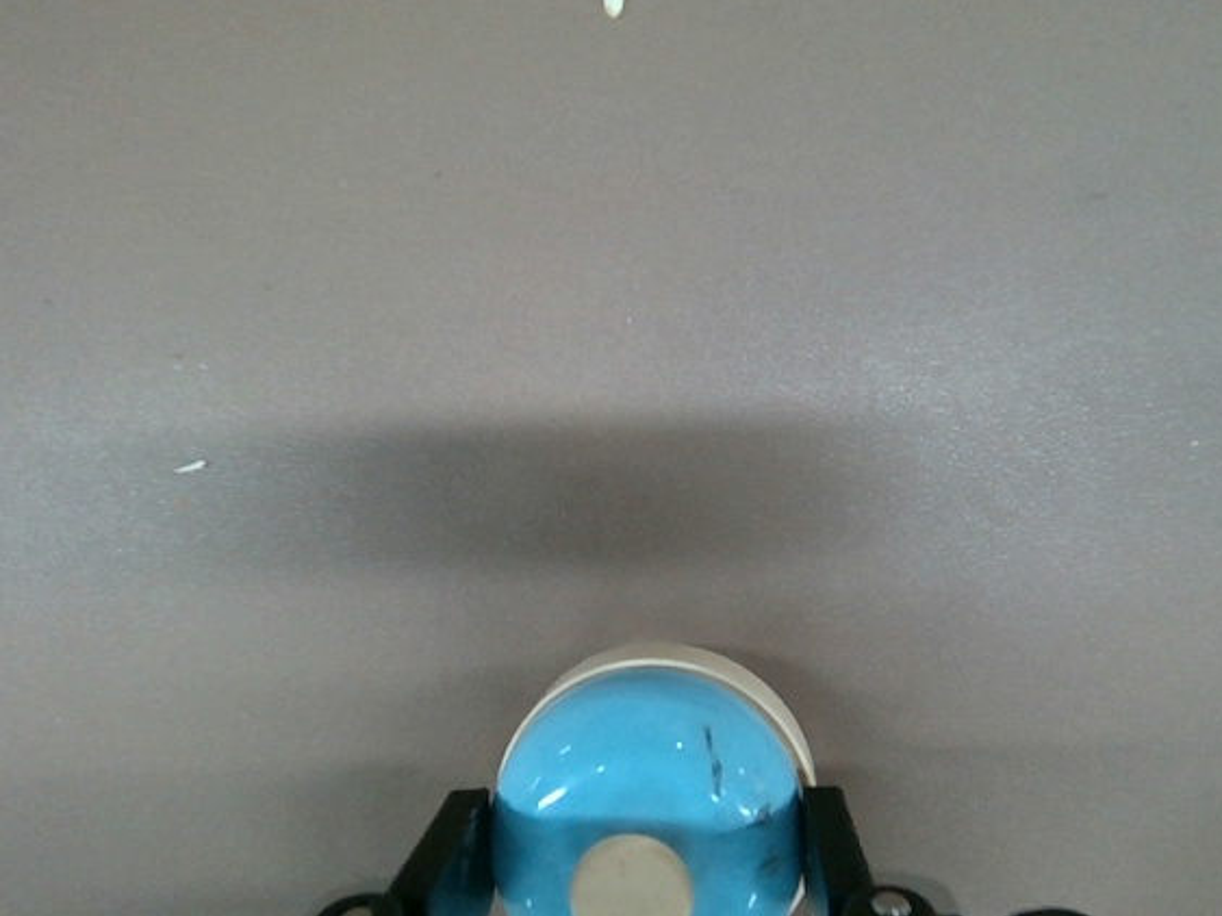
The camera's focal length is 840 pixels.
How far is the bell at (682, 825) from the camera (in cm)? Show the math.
True span ≈ 5.2 cm
Endpoints: (497, 804), (796, 839)
Span in pixels = sqrt((796 - 497)^2 + (839 - 804)^2) = 301 px
Depth = focal length * true span / span in pixels = 840 * 5.2 / 301 = 14.5 cm
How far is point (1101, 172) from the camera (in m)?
0.16
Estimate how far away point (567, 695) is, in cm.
15.2
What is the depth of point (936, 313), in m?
0.16
